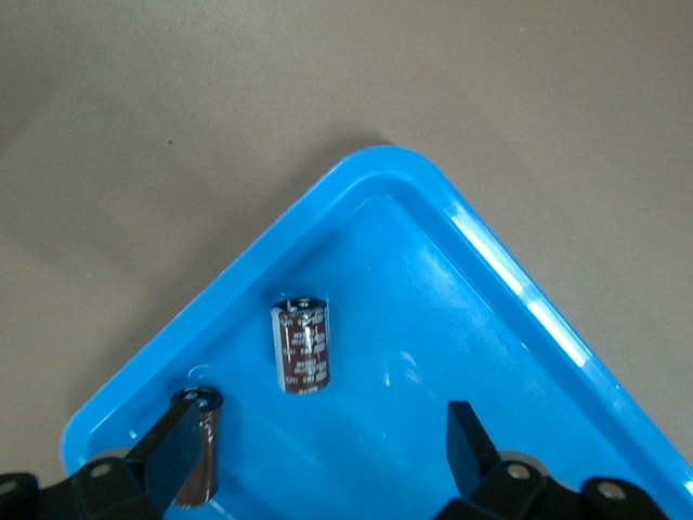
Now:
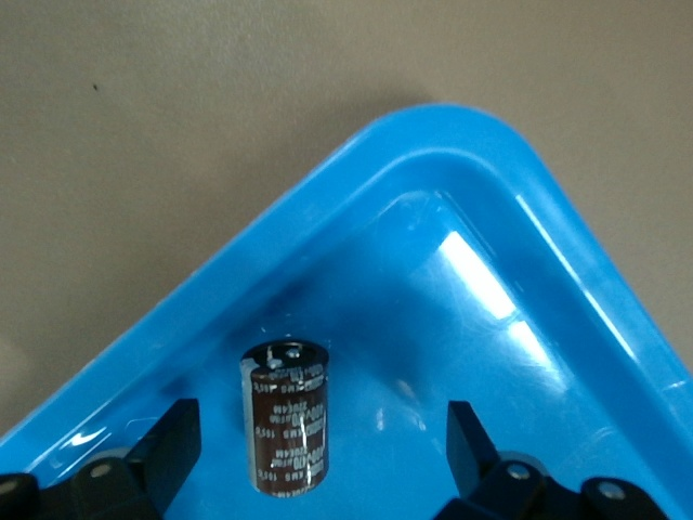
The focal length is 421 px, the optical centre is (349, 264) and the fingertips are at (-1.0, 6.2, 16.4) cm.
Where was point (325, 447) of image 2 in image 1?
[327, 362]
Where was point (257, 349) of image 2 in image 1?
[281, 303]
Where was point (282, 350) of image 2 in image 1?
[296, 302]
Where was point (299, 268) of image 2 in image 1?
[304, 248]
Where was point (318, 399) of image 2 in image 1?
[321, 330]
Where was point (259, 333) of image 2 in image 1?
[281, 295]
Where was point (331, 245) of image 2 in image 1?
[325, 233]
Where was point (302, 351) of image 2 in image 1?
[309, 302]
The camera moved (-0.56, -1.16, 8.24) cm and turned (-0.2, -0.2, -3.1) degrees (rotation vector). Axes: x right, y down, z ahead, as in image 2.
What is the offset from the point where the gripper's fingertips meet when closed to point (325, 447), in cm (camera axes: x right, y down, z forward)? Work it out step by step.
Same point in image 1: (327, 362)
Lens distortion: small
With the camera's turn undone = (327, 362) rotated by (0.2, 0.2, 3.1) degrees = (323, 359)
Disparity in y = 359 − 447 = -88 px
Pixels from centre = 359 − 264 = 95 px
Depth = (focal length × move down − pixels from centre × move ahead) ÷ disparity = (421 × (-1.16) − 95 × 8.24) ÷ (-88) = (-488.36 − 782.8) ÷ (-88) = -1271.16 ÷ (-88) = 14.4 cm
Right of the camera = (x − centre x) × depth ÷ focal length = (325 − 349) × 14.4 ÷ 421 = -0.8 cm
Down from the camera = (y − centre y) × depth ÷ focal length = (447 − 264) × 14.4 ÷ 421 = 6.3 cm
From the fingertips = (right, down, depth) − fingertips = (-0.8, 6.3, 14.4) − (-1.0, 6.2, 16.4) = (0.2, 0.1, -2.0) cm
Would the fingertips close on that exact spot? yes
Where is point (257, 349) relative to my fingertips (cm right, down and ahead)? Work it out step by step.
Same point in image 1: (281, 303)
Lens distortion: small
With the camera's turn undone = (281, 303) rotated by (0.2, 0.2, 3.1) degrees = (281, 298)
Disparity in y = 298 − 349 = -51 px
Pixels from centre = 298 − 264 = 34 px
Depth = (focal length × move down − pixels from centre × move ahead) ÷ disparity = (421 × (-1.16) − 34 × 8.24) ÷ (-51) = (-488.36 − 280.16) ÷ (-51) = -768.52 ÷ (-51) = 15.1 cm
Right of the camera = (x − centre x) × depth ÷ focal length = (257 − 349) × 15.1 ÷ 421 = -3.3 cm
Down from the camera = (y − centre y) × depth ÷ focal length = (349 − 264) × 15.1 ÷ 421 = 3.0 cm
From the fingertips = (right, down, depth) − fingertips = (-3.3, 3.0, 15.1) − (-1.0, 6.2, 16.4) = (-2.3, -3.2, -1.3) cm
Would the fingertips close on that exact spot? no
